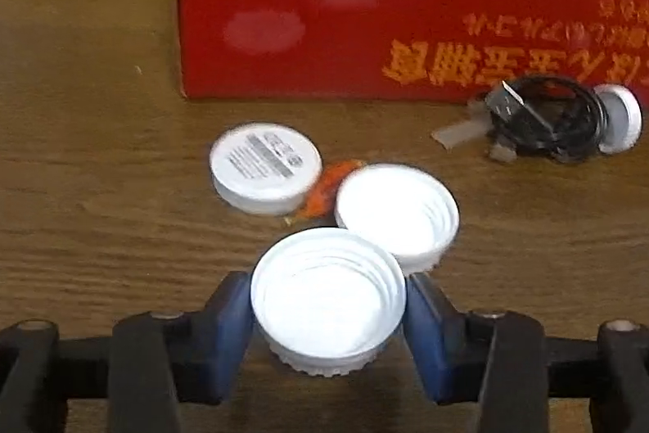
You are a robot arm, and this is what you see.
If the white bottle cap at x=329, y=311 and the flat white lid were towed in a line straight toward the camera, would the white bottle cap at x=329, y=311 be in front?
yes
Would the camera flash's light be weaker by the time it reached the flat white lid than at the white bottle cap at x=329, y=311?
yes
